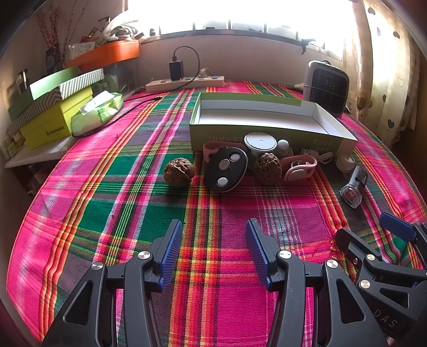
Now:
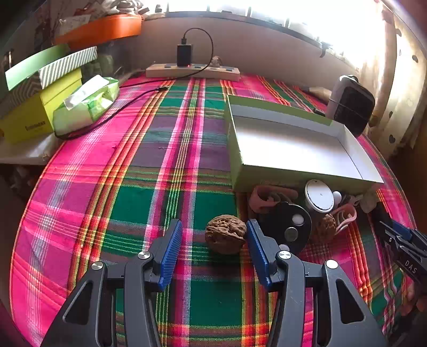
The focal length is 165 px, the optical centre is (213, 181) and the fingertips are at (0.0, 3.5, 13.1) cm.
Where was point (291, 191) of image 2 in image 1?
[237, 144]
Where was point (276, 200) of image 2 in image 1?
[220, 148]
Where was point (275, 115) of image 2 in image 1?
[246, 104]
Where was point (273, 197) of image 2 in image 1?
[221, 149]
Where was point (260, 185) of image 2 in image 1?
[209, 141]
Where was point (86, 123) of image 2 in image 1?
[96, 125]
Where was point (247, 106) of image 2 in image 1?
[219, 99]
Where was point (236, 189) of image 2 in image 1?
[194, 149]
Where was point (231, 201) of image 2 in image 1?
[190, 157]
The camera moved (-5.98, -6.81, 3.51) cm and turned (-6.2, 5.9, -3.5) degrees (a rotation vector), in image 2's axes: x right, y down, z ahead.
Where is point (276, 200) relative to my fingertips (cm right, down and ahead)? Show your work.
In image 1: (220, 148)
Lens distortion: small
Without the rotation = (220, 148) rotated by (6.2, -5.9, 3.5) degrees = (206, 129)
Disparity in y = 129 - 200 = -71 px
Pixels from centre = 129 - 181 = -52 px
Depth = (focal length * move down - pixels from centre * move ahead) / disparity = (165 * (-6.81) - (-52) * 3.51) / (-71) = (-1123.65 - (-182.52)) / (-71) = -941.13 / (-71) = 13.3 cm
Right of the camera ~ 5.3 cm
Down from the camera ~ 1.6 cm
From the fingertips = (right, down, depth) - fingertips = (5.3, 1.6, 13.3) - (0.0, 3.5, 13.1) = (5.3, -1.9, 0.2) cm
Between the fingers? no
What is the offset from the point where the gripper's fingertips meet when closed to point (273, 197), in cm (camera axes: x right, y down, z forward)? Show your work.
In image 1: (221, 149)
Lens distortion: small
Without the rotation = (221, 149) rotated by (6.2, -5.9, 3.5) degrees = (207, 130)
Disparity in y = 130 - 197 = -67 px
Pixels from centre = 130 - 181 = -51 px
Depth = (focal length * move down - pixels from centre * move ahead) / disparity = (165 * (-6.81) - (-51) * 3.51) / (-67) = (-1123.65 - (-179.01)) / (-67) = -944.64 / (-67) = 14.1 cm
Right of the camera ~ 5.4 cm
Down from the camera ~ 1.4 cm
From the fingertips = (right, down, depth) - fingertips = (5.4, 1.4, 14.1) - (0.0, 3.5, 13.1) = (5.4, -2.1, 1.0) cm
Between the fingers? no
